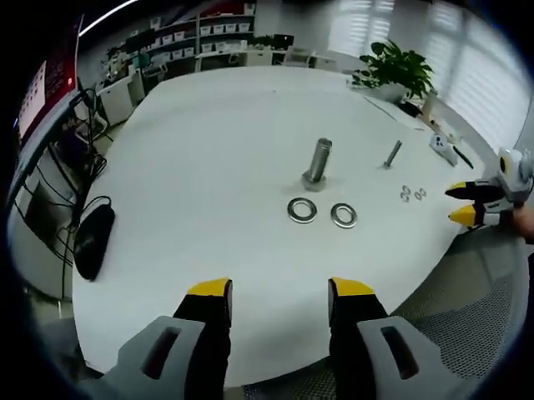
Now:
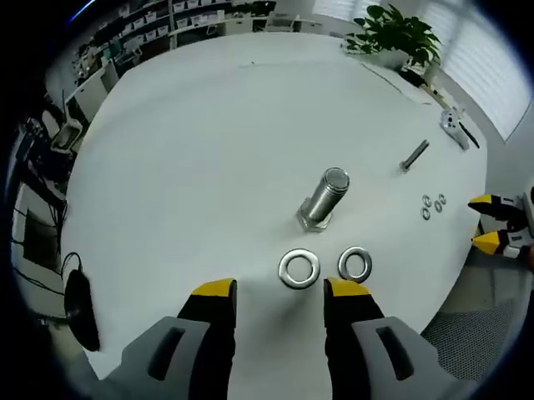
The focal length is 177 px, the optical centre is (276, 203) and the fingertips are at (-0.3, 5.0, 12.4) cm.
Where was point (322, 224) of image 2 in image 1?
[319, 184]
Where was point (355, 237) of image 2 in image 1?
[345, 198]
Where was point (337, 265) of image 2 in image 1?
[330, 211]
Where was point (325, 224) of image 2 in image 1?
[321, 184]
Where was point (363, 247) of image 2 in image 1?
[350, 205]
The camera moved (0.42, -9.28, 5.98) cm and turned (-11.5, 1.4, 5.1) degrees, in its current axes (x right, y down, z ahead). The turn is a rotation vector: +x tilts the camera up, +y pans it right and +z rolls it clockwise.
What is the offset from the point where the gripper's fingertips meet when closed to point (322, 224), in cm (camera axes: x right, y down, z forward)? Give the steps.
Same point in image 1: (319, 184)
Lens distortion: small
Without the rotation = (319, 184) rotated by (11.5, -1.4, -5.1) degrees = (313, 143)
Shift in y = 143 - 224 = -81 px
Pixels from centre = 143 - 203 = -60 px
Depth = (focal length * move down - pixels from centre * move ahead) / shift = (177 * (-9.28) - (-60) * 5.98) / (-81) = (-1642.56 - (-358.8)) / (-81) = -1283.76 / (-81) = 15.8 cm
Right of the camera ~ 4.2 cm
Down from the camera ~ 2.0 cm
Offset = (right, down, depth) - fingertips = (4.2, 2.0, 15.8) - (-0.3, 5.0, 12.4) = (4.5, -3.0, 3.4) cm
Would closing now pinch that exact spot? no
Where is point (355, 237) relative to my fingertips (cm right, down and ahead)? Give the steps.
Same point in image 1: (345, 198)
Lens distortion: small
Without the rotation = (345, 198) rotated by (11.5, -1.4, -5.1) degrees = (340, 156)
Shift in y = 156 - 237 = -81 px
Pixels from centre = 156 - 203 = -47 px
Depth = (focal length * move down - pixels from centre * move ahead) / shift = (177 * (-9.28) - (-47) * 5.98) / (-81) = (-1642.56 - (-281.06)) / (-81) = -1361.5 / (-81) = 16.8 cm
Right of the camera ~ 8.1 cm
Down from the camera ~ 3.6 cm
Offset = (right, down, depth) - fingertips = (8.1, 3.6, 16.8) - (-0.3, 5.0, 12.4) = (8.4, -1.4, 4.4) cm
Would closing now pinch that exact spot? no
